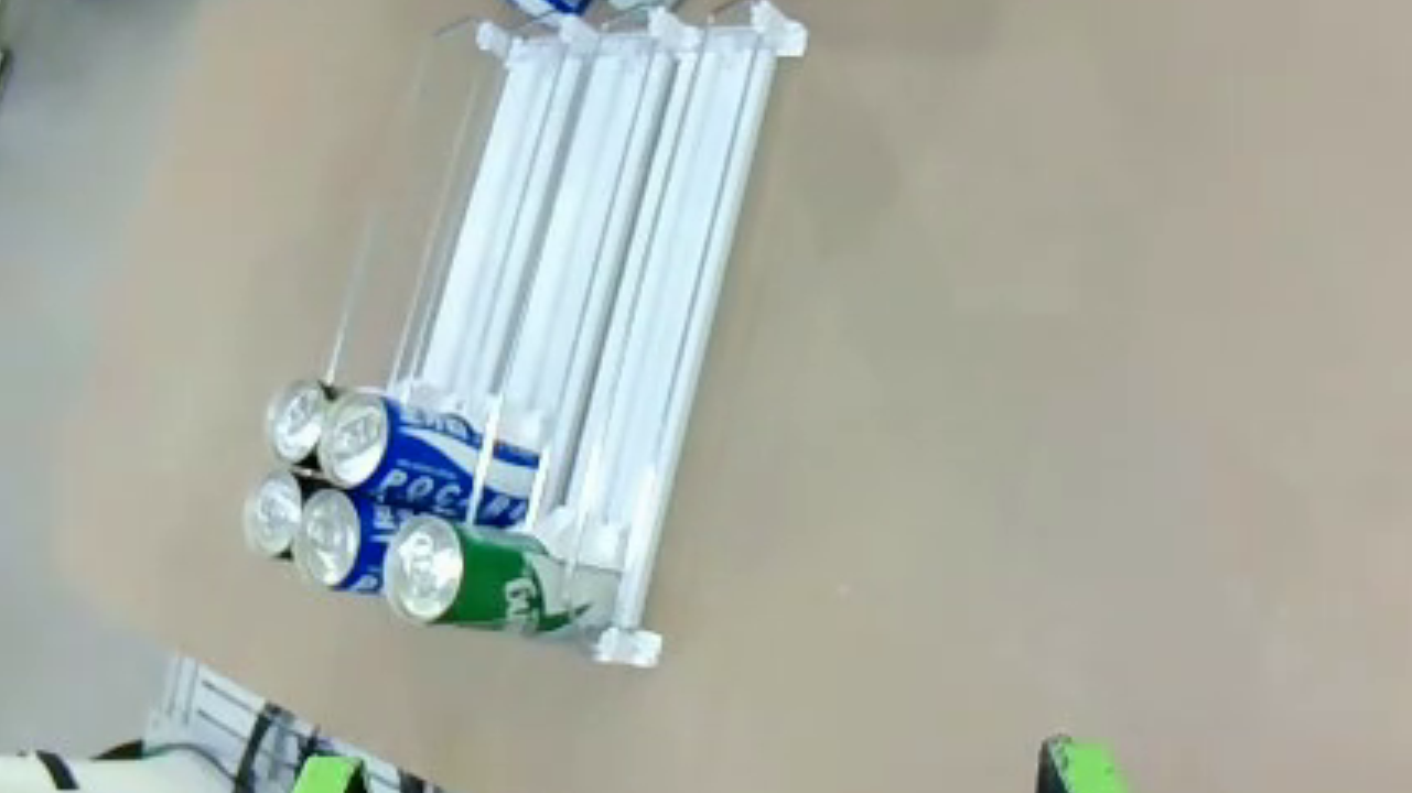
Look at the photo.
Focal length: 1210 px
Placing a thin print of this photo face down on a lightbox and looking down through the paper, which side would the green can at (454, 573) appear on: right or left?
A: right B: left
A
To crop the Pepsi can at (395, 451) out of the photo while keeping the green can at (454, 573), which edge should you trim from: top or bottom?
A: bottom B: top
B
If objects in the photo were listed from top to bottom, which of the green can at (454, 573) or the Pepsi can at (395, 451) would come later?
A: the green can B: the Pepsi can
A
